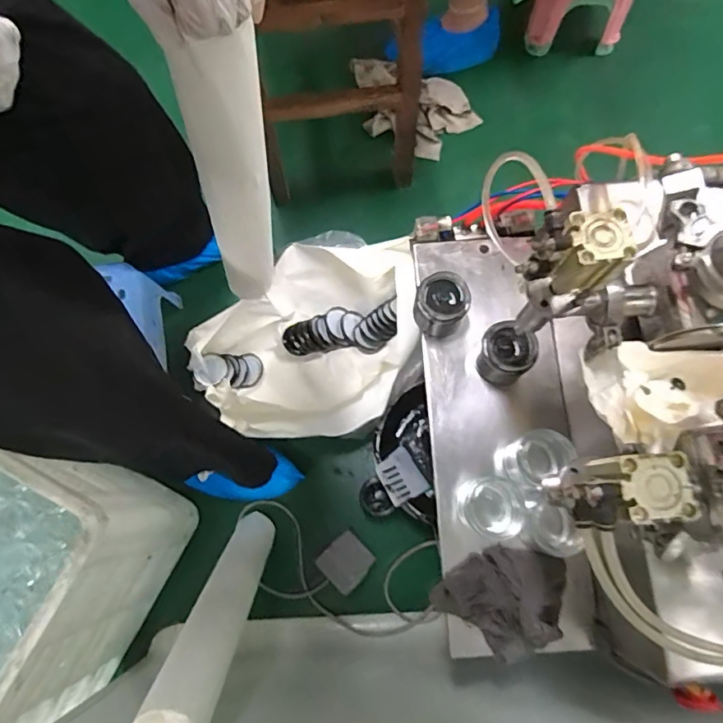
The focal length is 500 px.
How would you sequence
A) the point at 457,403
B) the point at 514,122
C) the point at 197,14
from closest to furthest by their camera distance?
the point at 197,14
the point at 457,403
the point at 514,122

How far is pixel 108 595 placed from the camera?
2.276 ft

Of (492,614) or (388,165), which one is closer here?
(492,614)

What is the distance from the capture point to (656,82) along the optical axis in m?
1.663

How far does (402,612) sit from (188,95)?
808 mm

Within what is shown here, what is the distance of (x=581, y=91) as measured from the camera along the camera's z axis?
1.147 m

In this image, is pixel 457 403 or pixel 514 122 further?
pixel 514 122

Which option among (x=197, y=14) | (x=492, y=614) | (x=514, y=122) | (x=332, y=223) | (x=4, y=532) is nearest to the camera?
(x=197, y=14)

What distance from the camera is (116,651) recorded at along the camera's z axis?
2.689 feet

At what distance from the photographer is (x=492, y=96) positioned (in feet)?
3.822

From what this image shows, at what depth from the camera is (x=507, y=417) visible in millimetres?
635

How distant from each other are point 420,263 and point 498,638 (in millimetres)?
463

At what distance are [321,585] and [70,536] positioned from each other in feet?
1.364

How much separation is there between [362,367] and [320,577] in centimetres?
37.9

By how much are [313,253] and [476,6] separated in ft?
1.999

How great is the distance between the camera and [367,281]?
3.166 feet

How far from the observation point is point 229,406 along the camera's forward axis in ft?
2.734

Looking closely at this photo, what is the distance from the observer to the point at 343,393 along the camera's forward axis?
907 mm

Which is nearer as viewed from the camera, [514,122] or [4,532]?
[4,532]

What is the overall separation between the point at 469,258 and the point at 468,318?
8.8 centimetres

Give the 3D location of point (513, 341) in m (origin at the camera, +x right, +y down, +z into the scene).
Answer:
(0.180, -0.024, 0.597)

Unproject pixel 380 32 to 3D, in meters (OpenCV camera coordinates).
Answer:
(0.044, -0.758, 1.162)

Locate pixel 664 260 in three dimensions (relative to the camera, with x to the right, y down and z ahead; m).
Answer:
(0.270, -0.090, 0.449)
